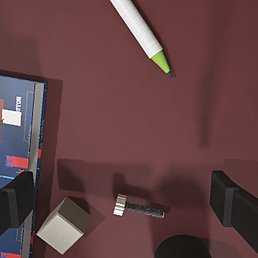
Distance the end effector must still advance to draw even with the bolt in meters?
0.015
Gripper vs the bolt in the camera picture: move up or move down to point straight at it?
down
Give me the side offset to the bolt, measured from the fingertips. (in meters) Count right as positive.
0.008
